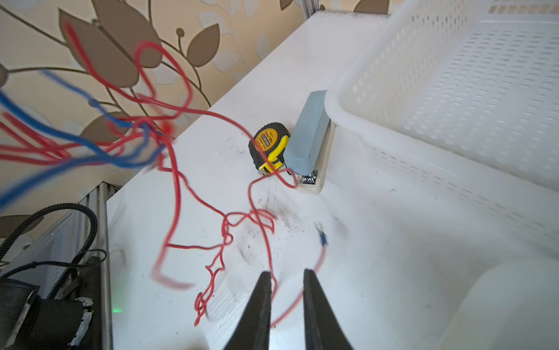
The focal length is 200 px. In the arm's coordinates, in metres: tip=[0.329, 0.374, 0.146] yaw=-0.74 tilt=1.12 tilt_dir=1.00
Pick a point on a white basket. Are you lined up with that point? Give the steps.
White basket: at (449, 96)
Where the gripper would land, going straight down: (329, 302)
Offset right in the image ≈ 0.189 m
Offset up in the image ≈ 0.211 m
Image right, in the arm's axes = (cos(yaw), sin(yaw)) = (cos(-0.74), sin(-0.74)) = (0.738, -0.674)
Image up, in the arm's axes = (-sin(yaw), cos(yaw)) = (0.674, 0.738)
Move = offset right × image right + offset up × image up = 0.189 × (0.738, -0.674) + 0.211 × (0.674, 0.738) = (0.282, 0.028) m
Target = tip + move = (0.329, 0.374) + (0.282, 0.028) = (0.611, 0.402) m
Distance to move = √(0.282² + 0.028²) = 0.283 m
Lined up (within 0.02 m)? 0.283 ≥ 0.02, so no
